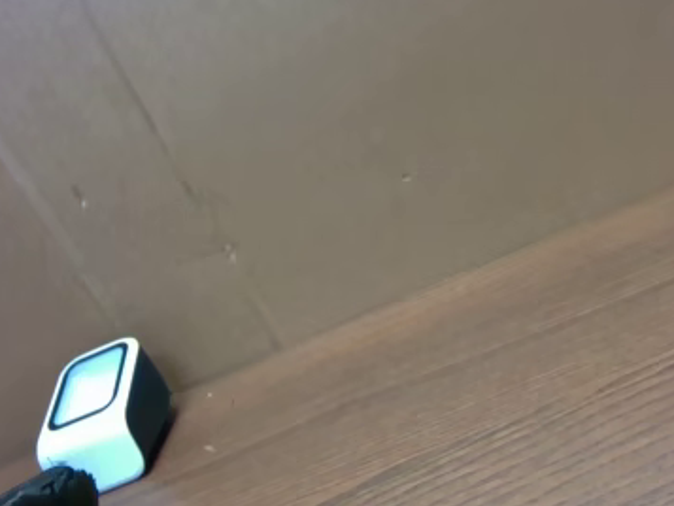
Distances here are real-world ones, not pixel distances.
The spot at column 61, row 10 and the spot at column 659, row 85 sit about 21.9 in from each other.
In this image, the depth of the spot at column 2, row 140 is roughly 24.1 in.
Between the spot at column 2, row 255 and the spot at column 640, row 499, the object deeper in the scene is the spot at column 2, row 255.
